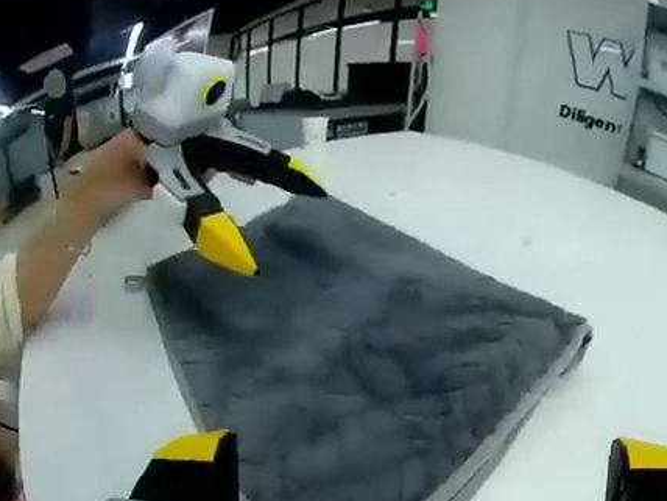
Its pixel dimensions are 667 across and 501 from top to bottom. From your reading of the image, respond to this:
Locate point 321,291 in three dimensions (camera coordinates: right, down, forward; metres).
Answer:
(-0.010, 0.033, 0.269)

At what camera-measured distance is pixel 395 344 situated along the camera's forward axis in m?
0.211

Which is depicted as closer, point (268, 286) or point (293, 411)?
point (293, 411)

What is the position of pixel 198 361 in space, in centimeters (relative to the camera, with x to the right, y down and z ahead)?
(-10.2, 7.5, 21.7)

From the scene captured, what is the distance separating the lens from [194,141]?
0.828 ft

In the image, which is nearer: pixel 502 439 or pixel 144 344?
pixel 502 439

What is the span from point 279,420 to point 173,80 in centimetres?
24.0

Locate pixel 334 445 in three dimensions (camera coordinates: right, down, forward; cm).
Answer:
(-0.4, 10.2, 15.4)

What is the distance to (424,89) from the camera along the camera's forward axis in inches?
95.26

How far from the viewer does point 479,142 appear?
237.1 centimetres

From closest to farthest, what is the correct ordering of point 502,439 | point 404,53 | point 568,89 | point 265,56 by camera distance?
point 502,439 < point 568,89 < point 404,53 < point 265,56

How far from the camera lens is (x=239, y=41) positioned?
5.504 metres

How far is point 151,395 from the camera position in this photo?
208mm

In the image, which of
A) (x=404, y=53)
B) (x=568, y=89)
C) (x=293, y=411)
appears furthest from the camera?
(x=404, y=53)

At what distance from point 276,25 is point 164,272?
5875 mm

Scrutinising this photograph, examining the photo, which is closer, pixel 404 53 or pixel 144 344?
pixel 144 344

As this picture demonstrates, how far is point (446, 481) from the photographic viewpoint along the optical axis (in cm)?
12.5

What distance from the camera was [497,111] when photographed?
2.179m

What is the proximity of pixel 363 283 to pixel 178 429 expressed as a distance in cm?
18.2

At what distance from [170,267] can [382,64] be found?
11.335ft

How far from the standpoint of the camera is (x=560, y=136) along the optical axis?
1934 mm

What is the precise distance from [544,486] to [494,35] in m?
2.766

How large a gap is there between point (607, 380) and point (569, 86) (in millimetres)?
2516
